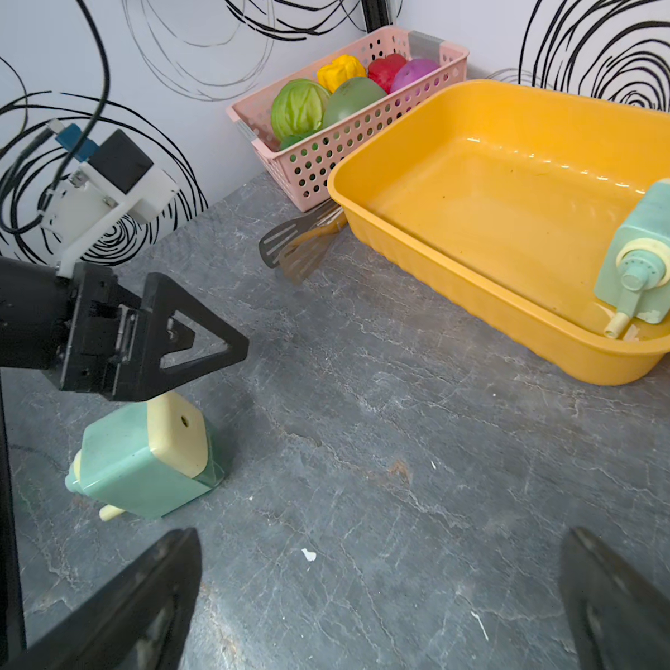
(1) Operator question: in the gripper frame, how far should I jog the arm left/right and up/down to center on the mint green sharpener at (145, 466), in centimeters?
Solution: Left by 15.5 cm and down by 9.6 cm.
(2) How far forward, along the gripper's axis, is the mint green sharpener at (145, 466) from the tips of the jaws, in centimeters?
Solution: About 12.1 cm.
